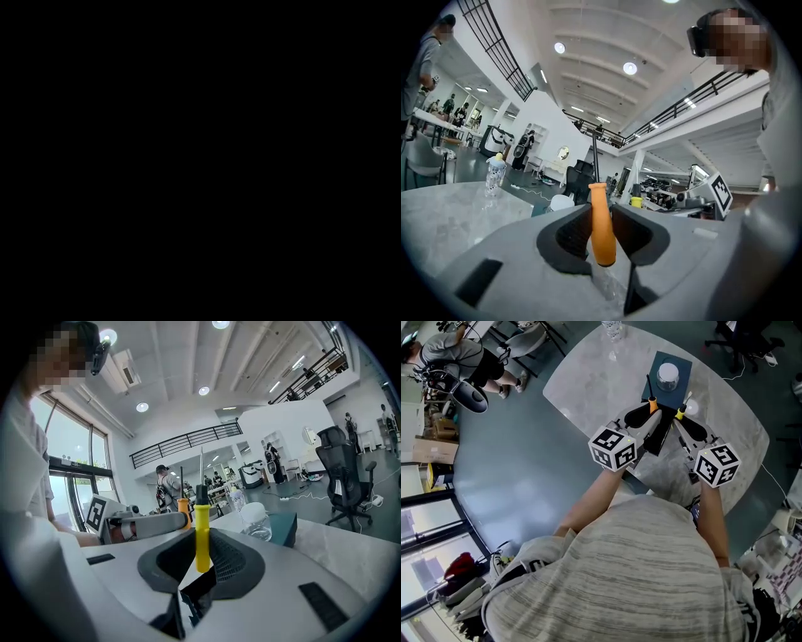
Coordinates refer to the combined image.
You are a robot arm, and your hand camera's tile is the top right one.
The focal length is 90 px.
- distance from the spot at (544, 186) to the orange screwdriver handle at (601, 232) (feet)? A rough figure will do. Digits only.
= 10
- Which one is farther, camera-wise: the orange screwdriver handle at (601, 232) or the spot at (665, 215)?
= orange screwdriver handle at (601, 232)
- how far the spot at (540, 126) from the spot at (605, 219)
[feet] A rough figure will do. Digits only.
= 14
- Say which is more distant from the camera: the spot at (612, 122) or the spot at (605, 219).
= spot at (612, 122)
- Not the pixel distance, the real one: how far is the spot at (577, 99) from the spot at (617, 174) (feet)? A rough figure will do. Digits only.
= 20
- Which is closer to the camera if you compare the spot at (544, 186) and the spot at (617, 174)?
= spot at (544, 186)
